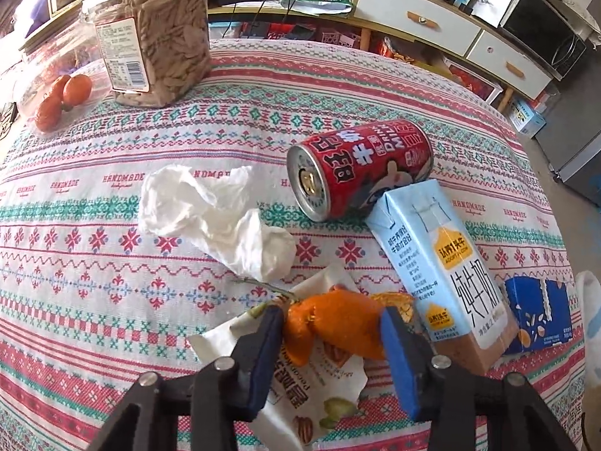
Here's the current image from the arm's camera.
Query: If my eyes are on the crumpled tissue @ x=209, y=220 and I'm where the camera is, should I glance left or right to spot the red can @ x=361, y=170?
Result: right
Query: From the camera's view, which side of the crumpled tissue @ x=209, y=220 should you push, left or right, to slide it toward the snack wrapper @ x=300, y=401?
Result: left
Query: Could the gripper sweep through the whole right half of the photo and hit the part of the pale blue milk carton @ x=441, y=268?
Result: yes
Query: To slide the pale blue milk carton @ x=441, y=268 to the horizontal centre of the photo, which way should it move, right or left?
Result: left
